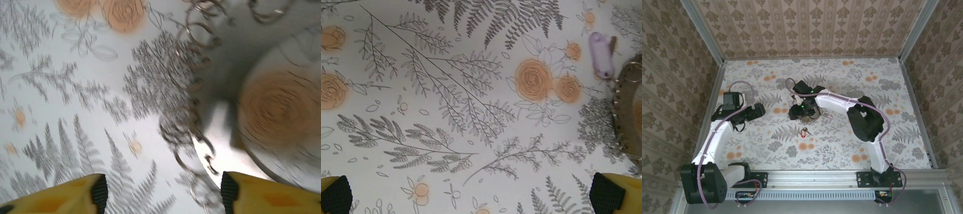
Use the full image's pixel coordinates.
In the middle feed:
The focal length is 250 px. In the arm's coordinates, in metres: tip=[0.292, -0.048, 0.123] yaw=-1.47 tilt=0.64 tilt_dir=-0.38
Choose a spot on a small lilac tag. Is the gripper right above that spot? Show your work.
Small lilac tag: pixel (601, 54)
Going straight down, the gripper lands at: (424, 153)
Gap right in the image ~ 0.189 m
Gap up in the image ~ 0.093 m
Image right, in the arm's axes = (cos(yaw), sin(yaw)) = (cos(-1.47), sin(-1.47)) = (0.101, -0.995)
Image up, in the arm's axes = (-sin(yaw), cos(yaw)) = (0.995, 0.101)
Move = gap right * image right + gap up * image up = 0.189 * (0.101, -0.995) + 0.093 * (0.995, 0.101) = (0.112, -0.179) m
New position = tip + move = (0.292, -0.048) + (0.112, -0.179) = (0.404, -0.227) m
Distance to move = sqrt(0.112**2 + (-0.179)**2) = 0.211 m
Lined up (within 0.02 m)? 0.211 >= 0.02, so no
